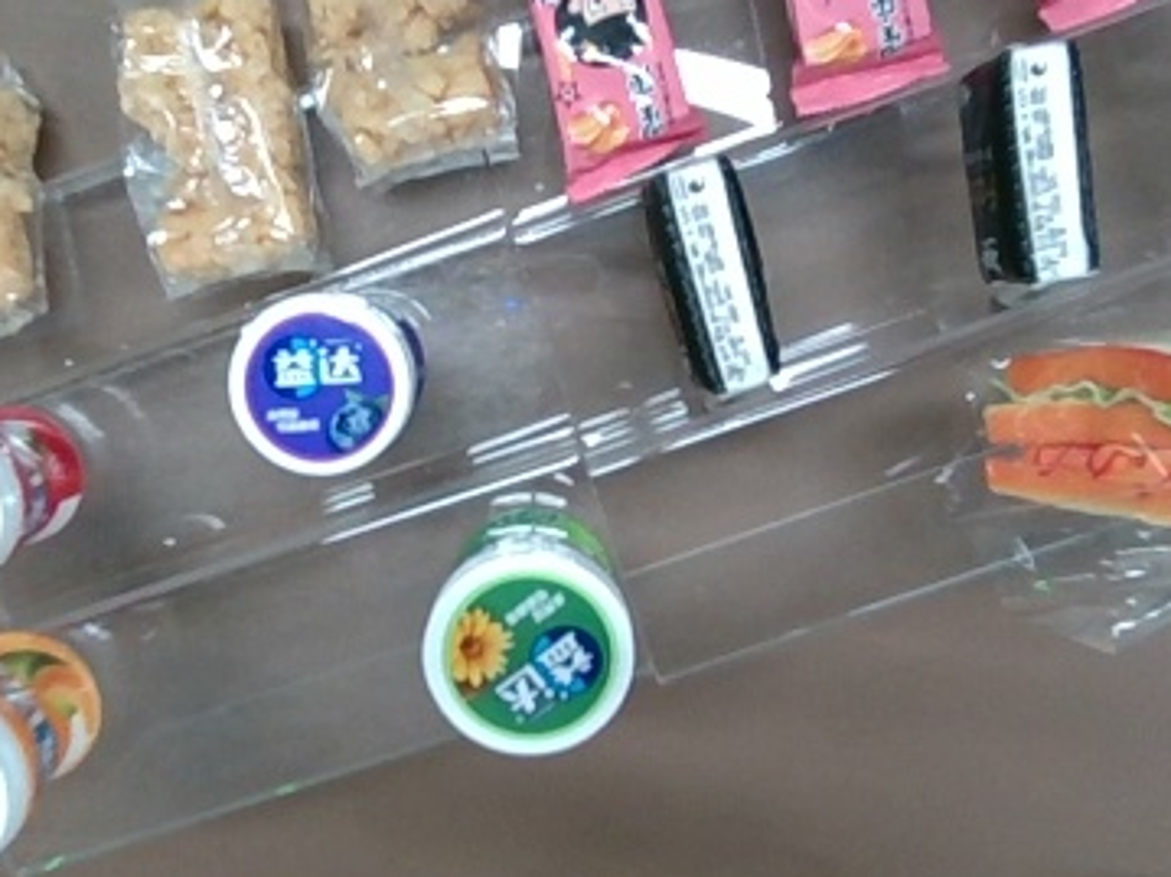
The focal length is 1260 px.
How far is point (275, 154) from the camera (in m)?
0.486
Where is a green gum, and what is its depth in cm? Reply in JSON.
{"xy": [530, 640], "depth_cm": 32.5}
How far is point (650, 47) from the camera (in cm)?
46.2
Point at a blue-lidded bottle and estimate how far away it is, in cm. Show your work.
Pixel: (327, 383)
Endpoints: (229, 386), (419, 386)
Size in pixels = 419 - 229 = 190 px
Physical size ≈ 5.7 cm
Depth = focal length · physical size / size in pixels = 1260 · 5.7 / 190 = 37.8 cm
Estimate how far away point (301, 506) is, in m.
0.554
